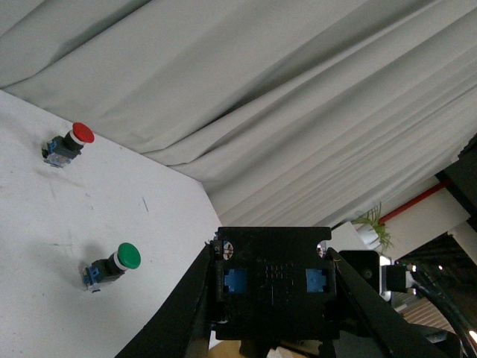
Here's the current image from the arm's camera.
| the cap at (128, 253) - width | 0.04 m. |
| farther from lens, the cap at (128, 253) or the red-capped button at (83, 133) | The red-capped button. |
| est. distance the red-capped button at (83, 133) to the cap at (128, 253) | 0.21 m. |
